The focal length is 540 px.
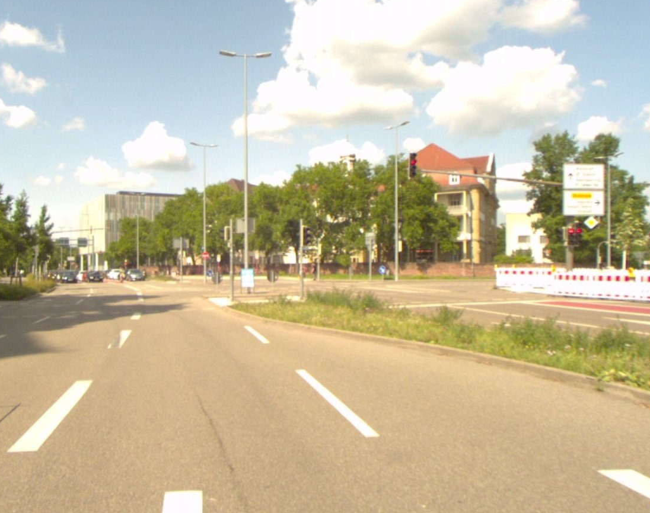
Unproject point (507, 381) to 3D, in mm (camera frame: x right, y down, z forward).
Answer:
(2339, 1706, 7920)

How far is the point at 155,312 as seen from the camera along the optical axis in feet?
62.0

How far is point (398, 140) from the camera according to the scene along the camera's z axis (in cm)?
4470

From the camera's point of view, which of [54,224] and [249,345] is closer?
[249,345]

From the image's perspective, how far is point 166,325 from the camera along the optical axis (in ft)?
48.1

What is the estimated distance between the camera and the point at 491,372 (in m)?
8.25

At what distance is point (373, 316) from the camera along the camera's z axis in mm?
14737

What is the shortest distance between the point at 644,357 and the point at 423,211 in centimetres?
7585

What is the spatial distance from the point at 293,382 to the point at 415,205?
77.7 meters

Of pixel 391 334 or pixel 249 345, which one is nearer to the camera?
pixel 249 345

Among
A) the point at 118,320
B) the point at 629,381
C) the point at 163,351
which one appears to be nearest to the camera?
the point at 629,381

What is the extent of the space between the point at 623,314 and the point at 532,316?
266cm

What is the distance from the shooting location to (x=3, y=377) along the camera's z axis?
7.78 meters

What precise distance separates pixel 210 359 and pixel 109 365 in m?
1.79

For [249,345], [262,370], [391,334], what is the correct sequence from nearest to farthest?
1. [262,370]
2. [249,345]
3. [391,334]

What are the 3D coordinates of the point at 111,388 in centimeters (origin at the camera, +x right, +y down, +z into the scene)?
(-300, 184, 704)

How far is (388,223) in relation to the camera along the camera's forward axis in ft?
272

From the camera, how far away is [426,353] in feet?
31.4

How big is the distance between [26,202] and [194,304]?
45.8ft

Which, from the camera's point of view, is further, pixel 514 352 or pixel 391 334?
pixel 391 334

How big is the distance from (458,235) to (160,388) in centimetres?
8155

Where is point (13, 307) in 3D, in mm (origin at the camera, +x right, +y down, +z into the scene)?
(-14236, 2289, 22274)

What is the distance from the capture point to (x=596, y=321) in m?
16.2
